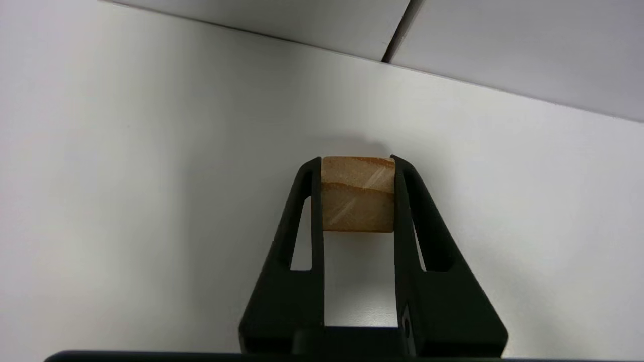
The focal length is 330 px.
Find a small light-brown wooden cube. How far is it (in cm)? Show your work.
Location: (357, 195)
Edge pixels: (357, 231), (358, 157)
Apparent span = √((358 − 357)² + (231 − 157)²) = 74 px
Actual span ≈ 2.8 cm
Depth = focal length × actual span / apparent span = 330 × 2.8 / 74 = 12.5 cm
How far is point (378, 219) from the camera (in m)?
0.125
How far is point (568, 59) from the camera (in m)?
0.138
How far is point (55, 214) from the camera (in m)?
0.143
